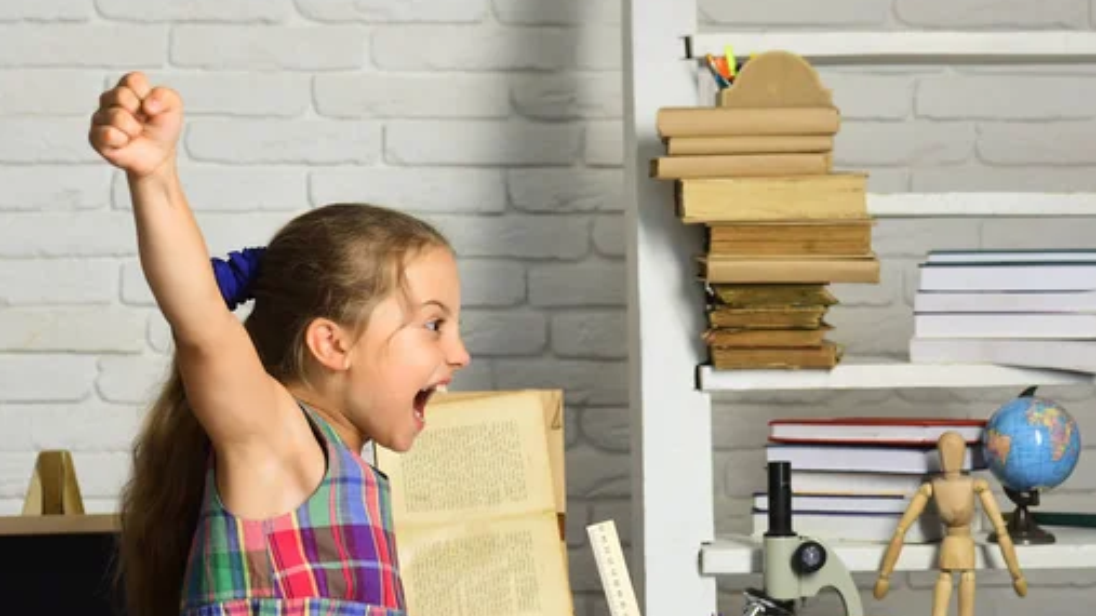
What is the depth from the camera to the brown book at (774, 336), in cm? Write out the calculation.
Edge pixels: (704, 340), (827, 336)
True span parallel to the image plane ≈ 13.9 cm
Apparent span = √((827 − 704)² + (340 − 336)²) = 123 px
Focal length ≈ 3430 px
Depth = focal length × true span ÷ apparent span = 3430 × 13.9 ÷ 123 = 387.6 cm
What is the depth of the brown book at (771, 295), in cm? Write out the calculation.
Edge pixels: (707, 296), (834, 296)
True span parallel to the image plane ≈ 14.3 cm
Apparent span = 834 − 707 = 127 px
Depth = focal length × true span ÷ apparent span = 3430 × 14.3 ÷ 127 = 386.2 cm
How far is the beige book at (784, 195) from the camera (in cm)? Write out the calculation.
Edge pixels: (677, 204), (866, 195)
True span parallel to the image plane ≈ 20.9 cm
Apparent span = √((866 − 677)² + (204 − 195)²) = 189 px
Depth = focal length × true span ÷ apparent span = 3430 × 20.9 ÷ 189 = 379.3 cm
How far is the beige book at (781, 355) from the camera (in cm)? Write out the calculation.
Edge pixels: (708, 361), (839, 354)
True span parallel to the image plane ≈ 14.8 cm
Apparent span = √((839 − 708)² + (361 − 354)²) = 131 px
Depth = focal length × true span ÷ apparent span = 3430 × 14.8 ÷ 131 = 387.5 cm
